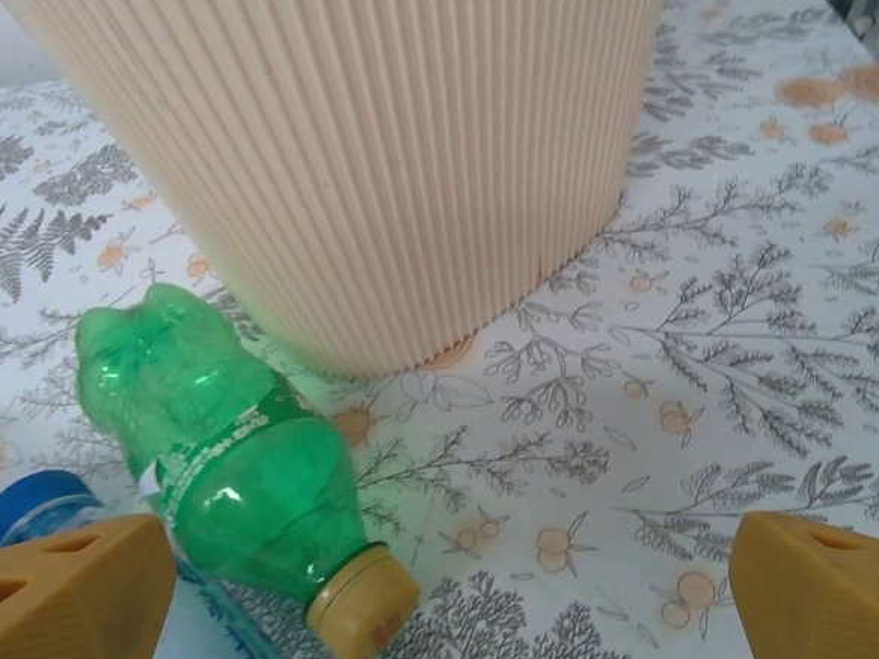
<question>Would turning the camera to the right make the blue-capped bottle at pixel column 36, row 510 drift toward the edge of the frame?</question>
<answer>yes</answer>
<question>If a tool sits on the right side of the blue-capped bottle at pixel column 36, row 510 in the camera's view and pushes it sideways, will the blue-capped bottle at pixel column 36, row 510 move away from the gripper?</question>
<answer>yes</answer>
